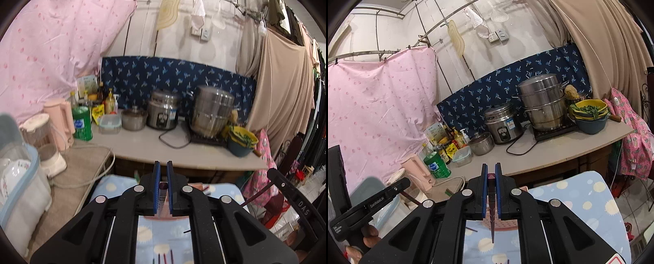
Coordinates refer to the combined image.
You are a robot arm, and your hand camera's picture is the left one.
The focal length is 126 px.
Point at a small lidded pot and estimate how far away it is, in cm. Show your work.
Position in the image: (133, 120)
Edges: (121, 118), (146, 118)
Size in pixels = 146 - 121 = 25 px
Physical size ≈ 16.8 cm
Distance from the camera = focal length * physical size / size in pixels = 126 * 16.8 / 25 = 84.7 cm
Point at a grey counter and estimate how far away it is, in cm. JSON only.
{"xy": [183, 154], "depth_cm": 70.1}
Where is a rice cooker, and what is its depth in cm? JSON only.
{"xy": [163, 115], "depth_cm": 83.5}
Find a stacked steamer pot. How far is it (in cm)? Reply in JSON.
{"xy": [212, 113], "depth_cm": 72.2}
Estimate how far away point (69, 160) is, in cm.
45.5
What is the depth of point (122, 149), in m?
0.651
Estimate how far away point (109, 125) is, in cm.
72.2
